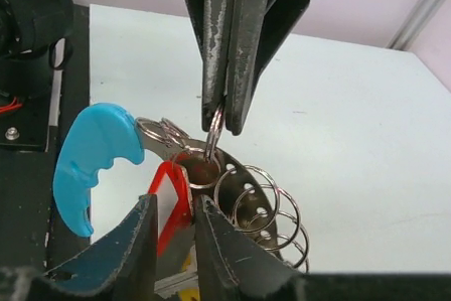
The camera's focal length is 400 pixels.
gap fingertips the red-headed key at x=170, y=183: 0.8 centimetres
